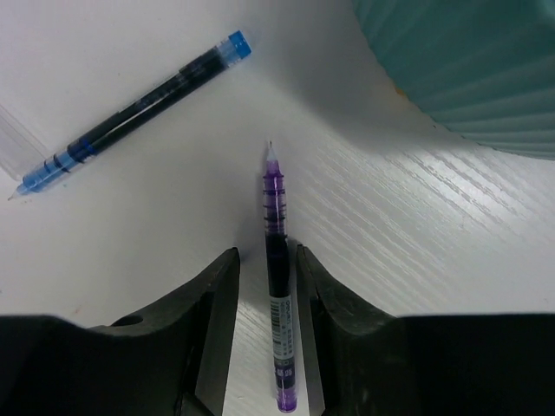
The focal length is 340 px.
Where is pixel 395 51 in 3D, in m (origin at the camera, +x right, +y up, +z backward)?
(0.033, 0.044, -0.095)

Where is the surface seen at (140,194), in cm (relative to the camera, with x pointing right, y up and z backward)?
(-6.1, 0.7, -15.2)

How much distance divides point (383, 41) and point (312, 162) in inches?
2.18

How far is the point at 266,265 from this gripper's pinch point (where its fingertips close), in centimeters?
0.7

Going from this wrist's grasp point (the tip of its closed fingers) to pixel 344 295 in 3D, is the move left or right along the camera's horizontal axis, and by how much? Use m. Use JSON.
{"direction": "right", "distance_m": 0.023}

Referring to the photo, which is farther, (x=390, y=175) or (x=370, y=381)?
(x=390, y=175)

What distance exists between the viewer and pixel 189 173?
14.9 centimetres

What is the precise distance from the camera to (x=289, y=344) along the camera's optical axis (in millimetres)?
157

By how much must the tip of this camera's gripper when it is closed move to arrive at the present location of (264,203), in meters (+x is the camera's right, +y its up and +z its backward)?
(-0.001, 0.022, 0.002)

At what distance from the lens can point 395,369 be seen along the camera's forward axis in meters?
0.035

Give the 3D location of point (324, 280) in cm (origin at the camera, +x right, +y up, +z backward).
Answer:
(1.4, -2.1, -10.4)

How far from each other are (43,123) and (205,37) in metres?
0.081

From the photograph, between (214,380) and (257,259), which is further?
(257,259)

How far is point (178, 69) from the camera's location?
0.140m

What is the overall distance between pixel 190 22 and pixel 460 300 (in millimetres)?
164

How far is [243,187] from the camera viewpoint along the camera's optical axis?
14.8 cm

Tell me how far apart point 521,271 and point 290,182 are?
107 millimetres

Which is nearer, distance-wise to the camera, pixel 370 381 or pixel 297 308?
pixel 370 381

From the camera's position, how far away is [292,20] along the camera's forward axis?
13.4 cm

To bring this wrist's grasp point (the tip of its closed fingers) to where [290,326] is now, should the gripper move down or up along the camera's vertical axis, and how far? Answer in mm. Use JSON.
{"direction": "down", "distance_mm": 33}

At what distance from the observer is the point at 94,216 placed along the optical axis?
0.155m

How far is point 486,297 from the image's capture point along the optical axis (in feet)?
0.490

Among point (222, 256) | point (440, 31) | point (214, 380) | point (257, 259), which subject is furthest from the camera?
point (257, 259)

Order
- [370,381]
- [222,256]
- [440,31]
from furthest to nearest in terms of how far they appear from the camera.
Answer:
1. [222,256]
2. [440,31]
3. [370,381]

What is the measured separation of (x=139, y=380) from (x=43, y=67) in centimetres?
14.9

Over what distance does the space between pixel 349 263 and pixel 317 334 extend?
0.081 m

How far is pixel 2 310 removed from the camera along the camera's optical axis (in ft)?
0.549
